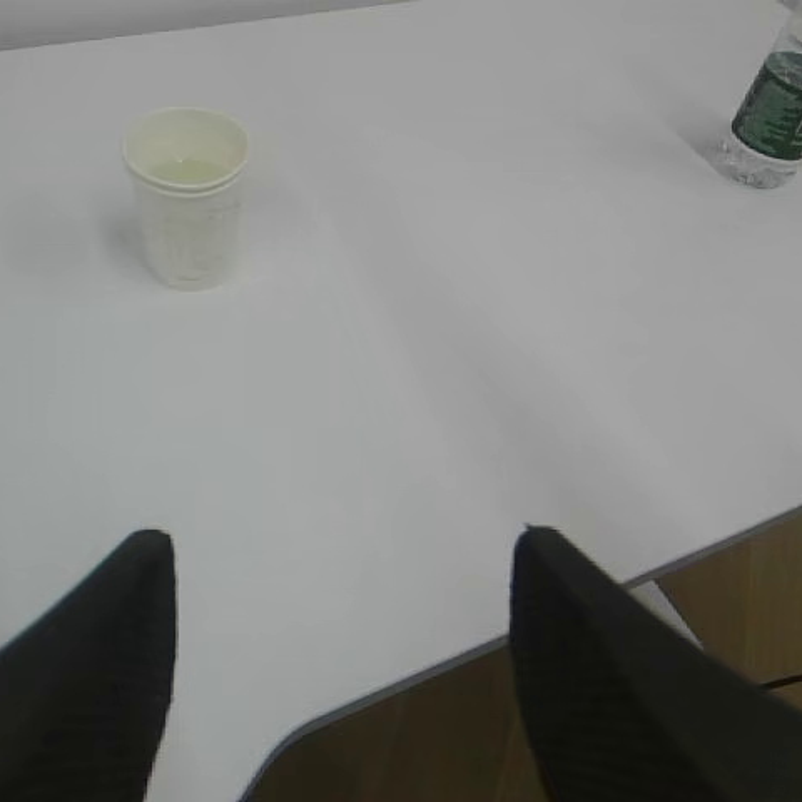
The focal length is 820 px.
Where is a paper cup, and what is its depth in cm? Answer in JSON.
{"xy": [191, 196], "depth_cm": 44.2}
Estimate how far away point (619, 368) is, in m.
0.500
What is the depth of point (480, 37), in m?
0.747
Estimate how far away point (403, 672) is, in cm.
36.8
